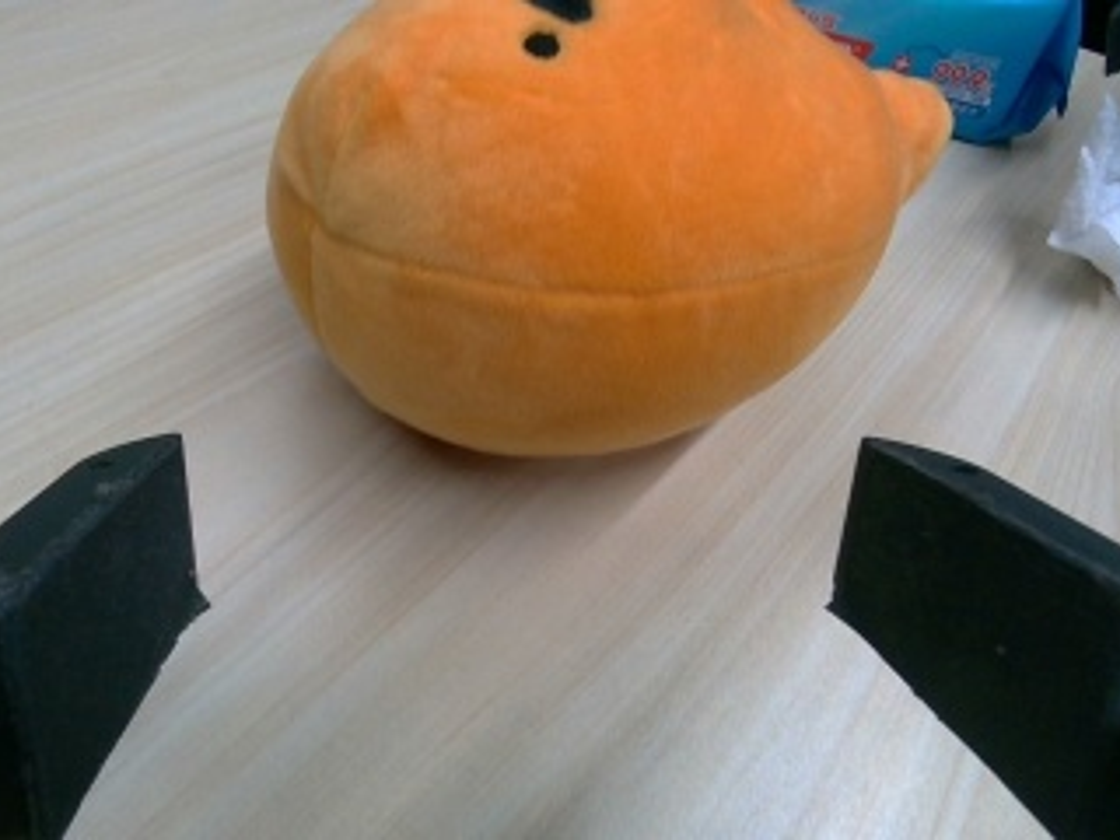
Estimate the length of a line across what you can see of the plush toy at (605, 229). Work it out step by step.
Physical span ≈ 12.1 cm
Endpoints: (271, 229), (890, 229)
Span in the image = 890 − 271 = 619 px
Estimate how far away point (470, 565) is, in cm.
17.3
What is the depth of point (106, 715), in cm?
7.4
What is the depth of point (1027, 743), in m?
0.071
